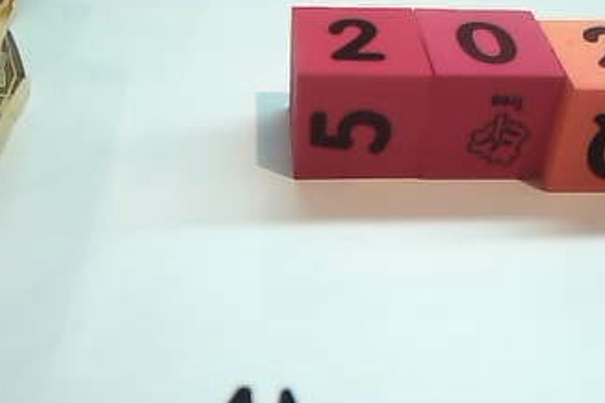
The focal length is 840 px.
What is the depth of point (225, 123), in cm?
35.9
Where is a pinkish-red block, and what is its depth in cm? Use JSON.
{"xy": [359, 62], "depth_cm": 31.3}
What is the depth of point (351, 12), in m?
0.34
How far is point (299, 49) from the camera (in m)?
0.32
